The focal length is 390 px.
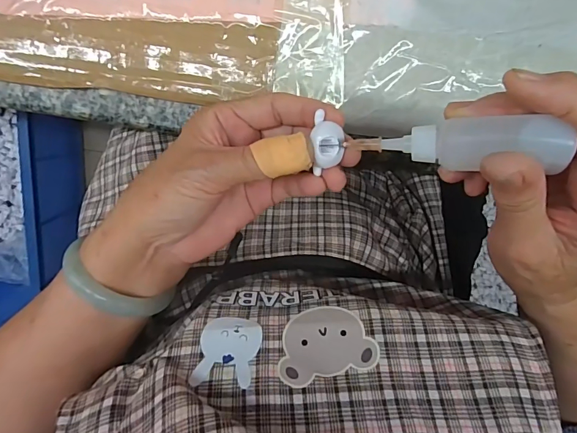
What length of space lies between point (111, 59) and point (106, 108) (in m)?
0.032

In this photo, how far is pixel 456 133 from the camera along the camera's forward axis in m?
0.159

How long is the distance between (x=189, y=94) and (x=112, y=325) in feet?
0.482

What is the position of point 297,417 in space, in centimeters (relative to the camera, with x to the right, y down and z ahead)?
(0.5, 9.3, 19.3)

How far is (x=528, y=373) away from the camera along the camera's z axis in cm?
19.9

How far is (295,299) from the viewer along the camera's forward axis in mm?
239

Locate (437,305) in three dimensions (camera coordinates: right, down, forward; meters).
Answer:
(0.101, 0.058, 0.262)

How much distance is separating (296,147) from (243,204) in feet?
0.221

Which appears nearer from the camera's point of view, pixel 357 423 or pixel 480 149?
pixel 480 149

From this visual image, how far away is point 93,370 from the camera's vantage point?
252mm

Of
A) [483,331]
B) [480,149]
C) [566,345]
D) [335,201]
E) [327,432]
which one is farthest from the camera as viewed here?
[335,201]

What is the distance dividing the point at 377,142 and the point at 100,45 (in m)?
0.184

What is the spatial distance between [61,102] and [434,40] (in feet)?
0.823

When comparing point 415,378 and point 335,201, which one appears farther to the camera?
point 335,201

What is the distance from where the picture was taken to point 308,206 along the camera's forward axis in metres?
0.359

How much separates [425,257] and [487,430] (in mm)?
198

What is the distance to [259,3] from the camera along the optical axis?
0.779 feet

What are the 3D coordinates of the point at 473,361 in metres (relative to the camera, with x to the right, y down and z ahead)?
(0.096, 0.073, 0.202)

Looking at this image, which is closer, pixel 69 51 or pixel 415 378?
pixel 415 378

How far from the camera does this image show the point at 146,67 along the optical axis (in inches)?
9.55

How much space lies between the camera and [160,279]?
0.782 ft

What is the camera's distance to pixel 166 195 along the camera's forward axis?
203mm

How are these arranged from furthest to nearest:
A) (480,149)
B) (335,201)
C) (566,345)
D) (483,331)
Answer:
1. (335,201)
2. (566,345)
3. (483,331)
4. (480,149)
